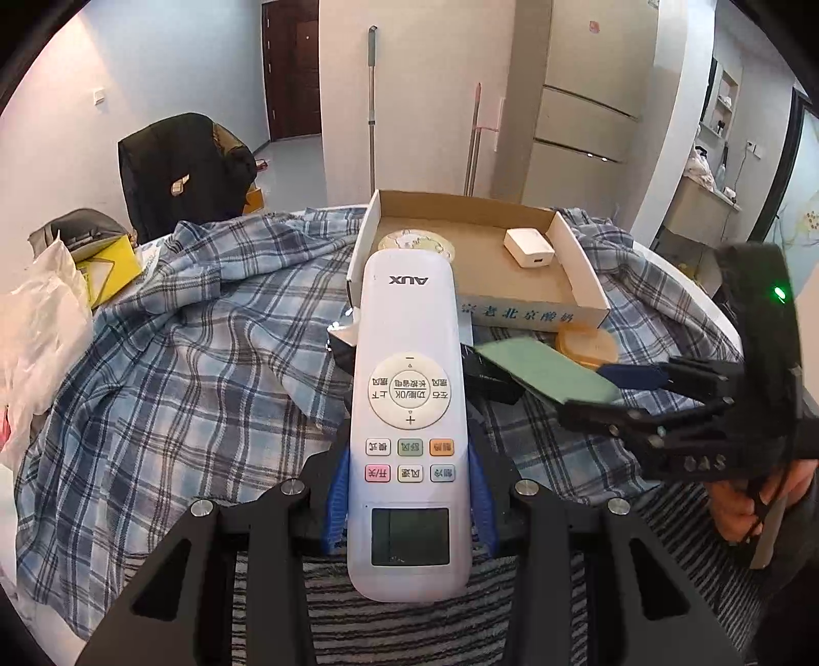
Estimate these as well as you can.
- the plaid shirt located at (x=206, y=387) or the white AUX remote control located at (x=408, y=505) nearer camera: the white AUX remote control
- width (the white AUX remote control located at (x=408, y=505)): 4.0 centimeters
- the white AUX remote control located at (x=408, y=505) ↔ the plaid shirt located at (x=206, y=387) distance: 20.8 centimeters
